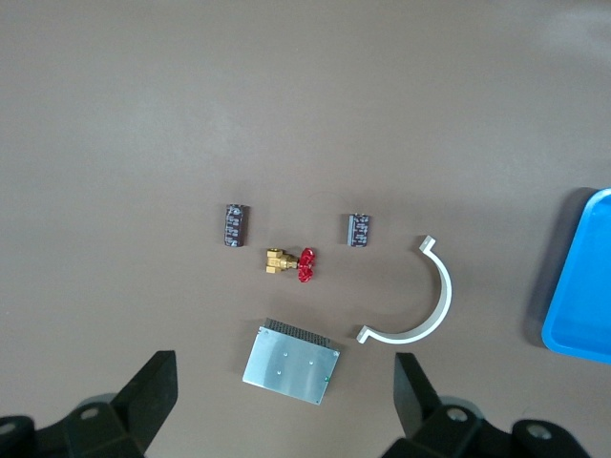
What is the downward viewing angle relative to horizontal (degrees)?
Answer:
81
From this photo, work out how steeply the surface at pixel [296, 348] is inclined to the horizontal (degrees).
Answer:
1
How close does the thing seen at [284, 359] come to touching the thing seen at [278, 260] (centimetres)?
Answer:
7.7
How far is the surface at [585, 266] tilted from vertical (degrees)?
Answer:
89
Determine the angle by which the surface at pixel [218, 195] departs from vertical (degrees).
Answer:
90
